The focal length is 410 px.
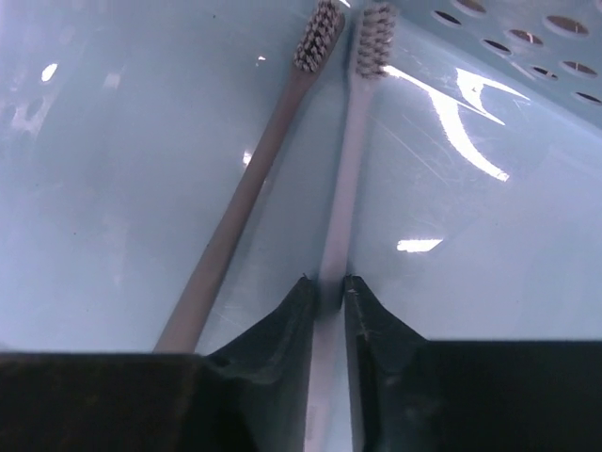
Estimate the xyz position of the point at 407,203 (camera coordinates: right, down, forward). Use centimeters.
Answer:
(3.7, -0.8, 13.7)

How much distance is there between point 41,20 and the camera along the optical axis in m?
0.125

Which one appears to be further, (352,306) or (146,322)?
(146,322)

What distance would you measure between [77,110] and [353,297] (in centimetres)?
10.3

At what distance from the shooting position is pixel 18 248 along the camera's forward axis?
15.2cm

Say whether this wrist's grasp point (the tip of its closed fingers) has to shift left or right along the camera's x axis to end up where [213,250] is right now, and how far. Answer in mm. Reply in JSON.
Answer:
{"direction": "left", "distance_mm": 35}

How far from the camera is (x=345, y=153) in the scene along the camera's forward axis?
0.433 feet

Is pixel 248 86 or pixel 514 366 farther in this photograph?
pixel 248 86

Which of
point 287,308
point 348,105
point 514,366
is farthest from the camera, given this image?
point 348,105

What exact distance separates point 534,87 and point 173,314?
14.5cm

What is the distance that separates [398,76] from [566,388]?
0.362ft

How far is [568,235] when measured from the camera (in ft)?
0.449

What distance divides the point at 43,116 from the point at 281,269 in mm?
91

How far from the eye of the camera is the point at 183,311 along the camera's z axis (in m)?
0.154

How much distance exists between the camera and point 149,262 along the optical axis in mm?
150

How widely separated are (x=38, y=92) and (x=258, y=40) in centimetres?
7.1

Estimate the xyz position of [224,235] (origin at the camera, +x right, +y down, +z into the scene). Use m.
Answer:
(-0.026, 0.003, 0.143)

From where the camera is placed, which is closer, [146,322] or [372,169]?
[372,169]

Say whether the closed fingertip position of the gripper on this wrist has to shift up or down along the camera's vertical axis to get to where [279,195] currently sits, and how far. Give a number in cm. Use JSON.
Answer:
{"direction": "up", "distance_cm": 2.9}

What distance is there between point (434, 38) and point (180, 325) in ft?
0.430

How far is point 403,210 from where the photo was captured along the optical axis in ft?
0.453

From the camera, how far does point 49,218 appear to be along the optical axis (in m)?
0.147

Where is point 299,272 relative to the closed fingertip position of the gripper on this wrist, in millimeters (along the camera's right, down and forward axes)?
(-5, -2, -1)

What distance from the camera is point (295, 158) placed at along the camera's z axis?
0.134m

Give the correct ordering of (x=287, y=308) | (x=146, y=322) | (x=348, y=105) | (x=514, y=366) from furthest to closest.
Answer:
(x=146, y=322)
(x=348, y=105)
(x=287, y=308)
(x=514, y=366)

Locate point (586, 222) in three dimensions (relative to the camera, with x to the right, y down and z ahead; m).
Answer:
(0.101, -0.001, 0.135)

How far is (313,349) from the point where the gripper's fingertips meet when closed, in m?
0.030
